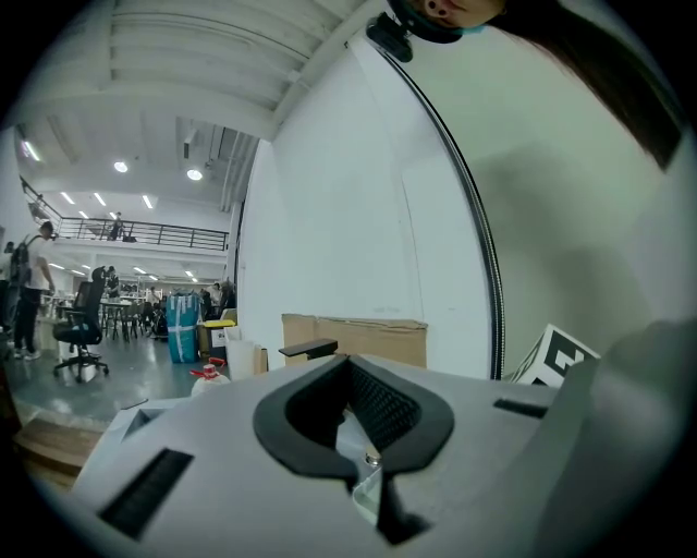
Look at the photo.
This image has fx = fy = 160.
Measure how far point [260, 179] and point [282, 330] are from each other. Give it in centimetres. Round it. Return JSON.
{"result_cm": 166}
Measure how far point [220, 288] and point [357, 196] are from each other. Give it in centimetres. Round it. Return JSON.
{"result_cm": 540}
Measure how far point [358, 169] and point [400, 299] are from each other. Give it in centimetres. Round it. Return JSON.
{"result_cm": 35}
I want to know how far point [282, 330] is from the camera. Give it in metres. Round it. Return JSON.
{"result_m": 0.70}
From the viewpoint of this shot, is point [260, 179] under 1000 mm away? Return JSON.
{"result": false}
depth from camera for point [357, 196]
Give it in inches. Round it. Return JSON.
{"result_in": 15}
